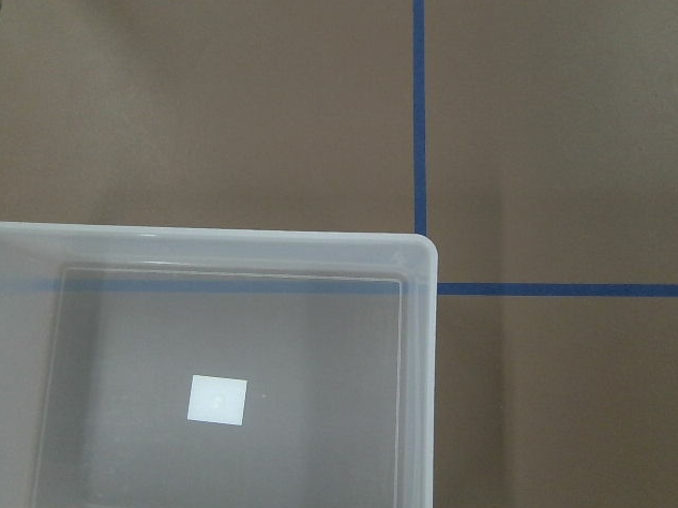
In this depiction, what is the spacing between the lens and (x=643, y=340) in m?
0.388

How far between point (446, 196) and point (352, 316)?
0.417 feet

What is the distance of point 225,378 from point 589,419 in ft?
0.942

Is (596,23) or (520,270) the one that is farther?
(596,23)

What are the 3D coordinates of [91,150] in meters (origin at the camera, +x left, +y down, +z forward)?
(0.222, -0.093, 0.449)

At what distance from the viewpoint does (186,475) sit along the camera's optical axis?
0.394 metres

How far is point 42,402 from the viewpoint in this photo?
0.412 meters

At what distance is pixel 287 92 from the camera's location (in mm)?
444

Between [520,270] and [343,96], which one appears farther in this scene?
[343,96]

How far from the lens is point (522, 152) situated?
16.54 inches

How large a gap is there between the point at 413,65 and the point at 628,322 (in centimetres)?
27.7

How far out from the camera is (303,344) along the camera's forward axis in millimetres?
405

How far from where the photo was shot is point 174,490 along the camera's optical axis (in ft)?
1.287

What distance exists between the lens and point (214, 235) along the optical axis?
0.326 metres

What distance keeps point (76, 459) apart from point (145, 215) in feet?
0.679

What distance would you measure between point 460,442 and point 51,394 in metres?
0.335

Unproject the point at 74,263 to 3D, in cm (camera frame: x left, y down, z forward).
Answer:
(22.7, 0.8, 42.8)

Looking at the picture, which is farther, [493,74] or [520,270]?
[493,74]

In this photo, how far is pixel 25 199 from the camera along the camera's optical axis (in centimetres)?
44.5

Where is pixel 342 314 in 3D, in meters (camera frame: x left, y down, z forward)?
(-0.003, 0.050, 0.407)

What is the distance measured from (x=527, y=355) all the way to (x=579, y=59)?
258 millimetres
